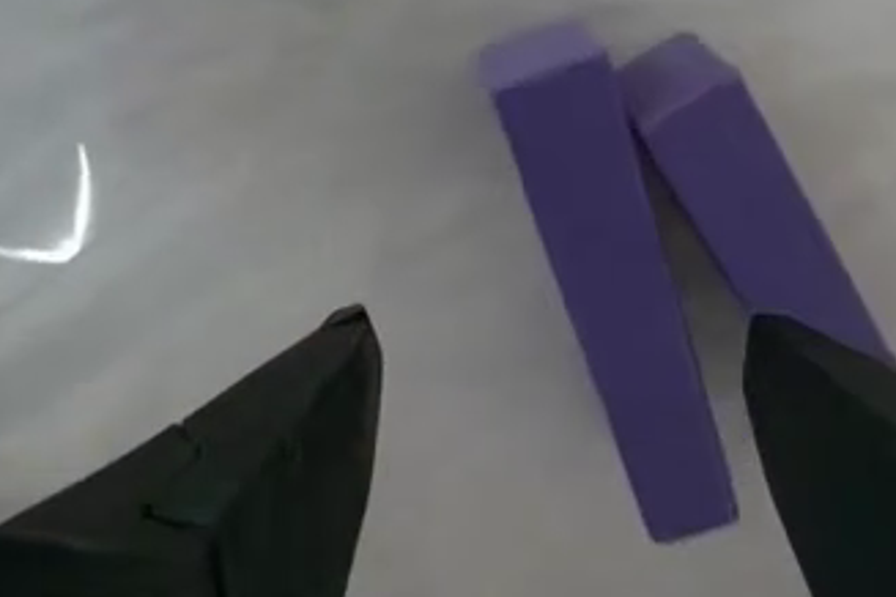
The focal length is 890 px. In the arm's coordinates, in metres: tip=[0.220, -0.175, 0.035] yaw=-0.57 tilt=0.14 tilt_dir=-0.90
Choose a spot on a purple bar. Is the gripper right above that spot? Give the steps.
Purple bar: pixel (549, 80)
Spot straight below the gripper: (523, 231)
Gap right in the picture ≈ -0.002 m
Gap up in the picture ≈ 0.032 m
Picture right, in the arm's axes = (cos(yaw), sin(yaw)) = (cos(-0.57), sin(-0.57)) = (0.842, -0.540)
Picture up, in the arm's axes = (-sin(yaw), cos(yaw)) = (0.540, 0.842)
Move = gap right · picture right + gap up · picture up = -0.002 · (0.842, -0.540) + 0.032 · (0.540, 0.842) = (0.016, 0.028) m
Goal = tip + move = (0.220, -0.175) + (0.016, 0.028) = (0.236, -0.147) m
Length of the move = √(0.016² + 0.028²) = 0.032 m
Lined up (within 0.02 m)? 0.032 ≥ 0.02, so no
